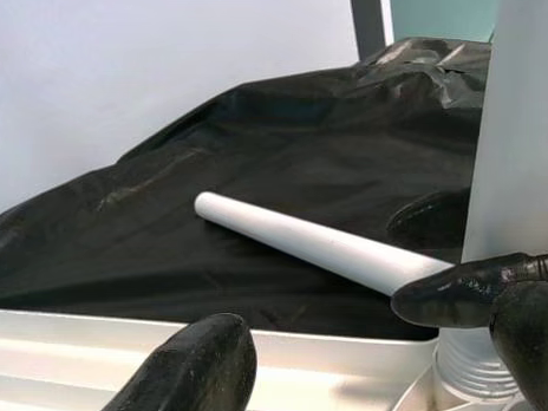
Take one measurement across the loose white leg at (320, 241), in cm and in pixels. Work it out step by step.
True size ~ 3.0 cm
Endpoints: (314, 265), (325, 226)
Size in the image = sqrt((325 - 314)**2 + (265 - 226)**2) = 41 px
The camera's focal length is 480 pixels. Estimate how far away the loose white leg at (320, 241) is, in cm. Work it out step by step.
Distance = focal length * true size / size in the image = 480 * 3.0 / 41 = 35.1 cm
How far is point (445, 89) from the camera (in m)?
0.539
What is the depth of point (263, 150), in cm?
52.2
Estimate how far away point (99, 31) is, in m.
0.526
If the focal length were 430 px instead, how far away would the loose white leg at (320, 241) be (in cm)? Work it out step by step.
Distance = focal length * true size / size in the image = 430 * 3.0 / 41 = 31.5 cm
